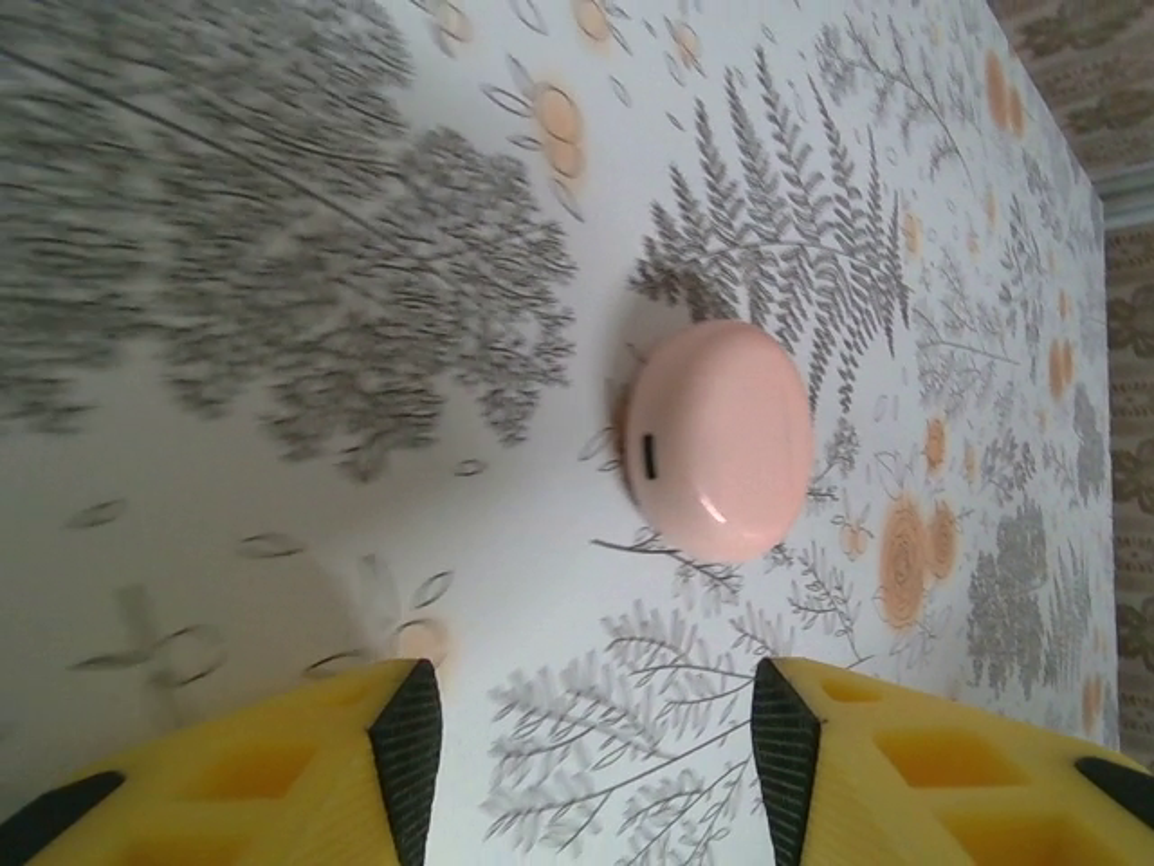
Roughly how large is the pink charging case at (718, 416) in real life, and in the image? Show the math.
Real size ~ 4.7 cm
Endpoints: (718, 322), (718, 560)
Apparent size = 560 - 322 = 238 px
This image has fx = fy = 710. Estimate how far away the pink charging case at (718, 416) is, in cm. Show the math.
Depth = focal length * real size / apparent size = 710 * 4.7 / 238 = 14.0 cm
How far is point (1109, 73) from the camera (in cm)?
47.6
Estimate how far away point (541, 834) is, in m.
0.122
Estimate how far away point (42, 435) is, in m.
0.073
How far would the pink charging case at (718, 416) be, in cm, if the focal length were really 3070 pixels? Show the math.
Depth = focal length * real size / apparent size = 3070 * 4.7 / 238 = 60.6 cm
